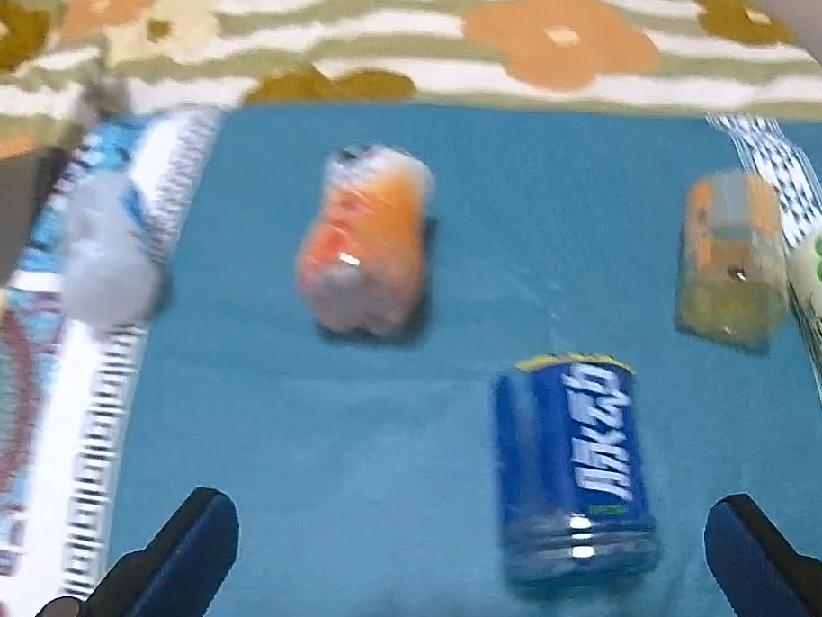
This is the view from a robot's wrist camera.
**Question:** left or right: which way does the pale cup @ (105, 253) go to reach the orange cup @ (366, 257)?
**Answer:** Right.

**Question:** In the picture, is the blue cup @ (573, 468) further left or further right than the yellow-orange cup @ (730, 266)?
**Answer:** Left.

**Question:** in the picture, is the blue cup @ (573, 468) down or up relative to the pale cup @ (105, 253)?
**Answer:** Down.

